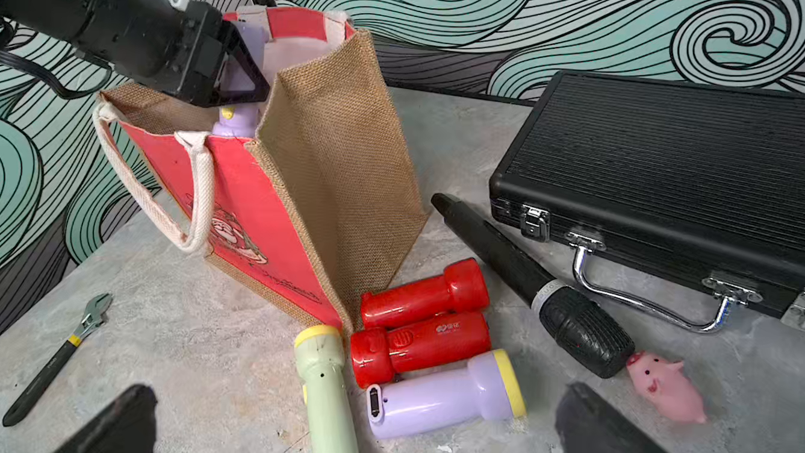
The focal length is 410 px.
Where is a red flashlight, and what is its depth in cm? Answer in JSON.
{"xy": [447, 339], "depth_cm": 35.7}
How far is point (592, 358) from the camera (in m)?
0.31
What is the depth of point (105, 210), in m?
0.68
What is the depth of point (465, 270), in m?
0.38
